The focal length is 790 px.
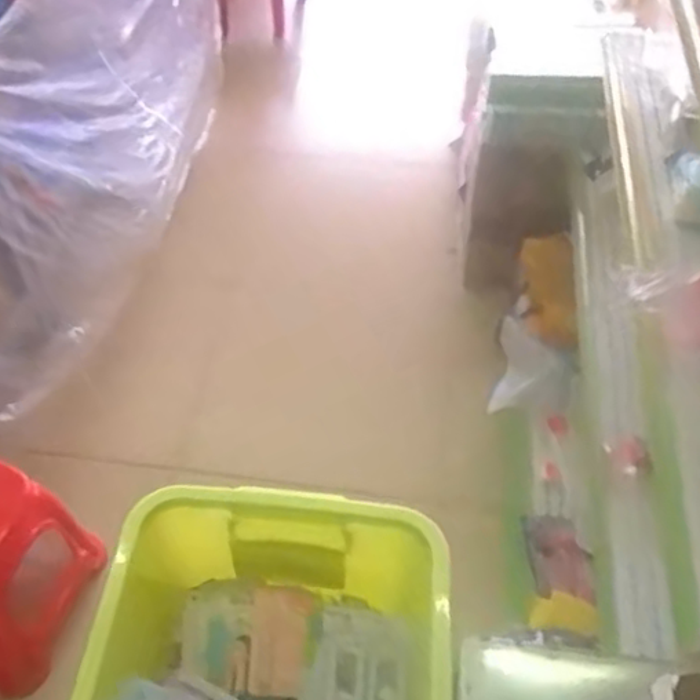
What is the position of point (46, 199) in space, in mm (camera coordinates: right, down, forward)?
(-738, -367, 1849)

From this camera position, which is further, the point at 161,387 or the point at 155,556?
the point at 161,387

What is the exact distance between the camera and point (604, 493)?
127.2cm

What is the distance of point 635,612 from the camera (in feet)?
3.802

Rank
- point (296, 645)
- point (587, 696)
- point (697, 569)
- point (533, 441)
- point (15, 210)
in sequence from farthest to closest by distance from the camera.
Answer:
point (533, 441), point (15, 210), point (296, 645), point (697, 569), point (587, 696)

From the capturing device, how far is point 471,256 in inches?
87.27

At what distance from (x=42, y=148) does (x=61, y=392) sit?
57.3 centimetres

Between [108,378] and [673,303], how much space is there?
127.5 centimetres

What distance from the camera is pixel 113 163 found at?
6.540ft

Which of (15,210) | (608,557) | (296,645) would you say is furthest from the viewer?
(15,210)

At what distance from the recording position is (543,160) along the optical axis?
76.87 inches

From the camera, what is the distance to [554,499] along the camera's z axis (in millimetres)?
1631

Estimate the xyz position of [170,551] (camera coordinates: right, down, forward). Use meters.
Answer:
(-0.223, 0.250, 0.962)

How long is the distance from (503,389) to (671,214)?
60.4 centimetres

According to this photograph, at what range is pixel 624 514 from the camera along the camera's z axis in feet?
4.020

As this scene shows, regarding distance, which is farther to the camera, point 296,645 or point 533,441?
point 533,441

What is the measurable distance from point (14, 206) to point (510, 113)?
3.772 ft

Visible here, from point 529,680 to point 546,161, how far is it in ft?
4.721

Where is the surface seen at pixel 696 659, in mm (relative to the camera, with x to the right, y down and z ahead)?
(328, 295, 787)

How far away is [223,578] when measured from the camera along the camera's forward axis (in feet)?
3.277

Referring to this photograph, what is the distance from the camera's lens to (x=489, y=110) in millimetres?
1911

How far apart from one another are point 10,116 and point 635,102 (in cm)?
129.1

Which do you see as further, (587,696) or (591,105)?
(591,105)
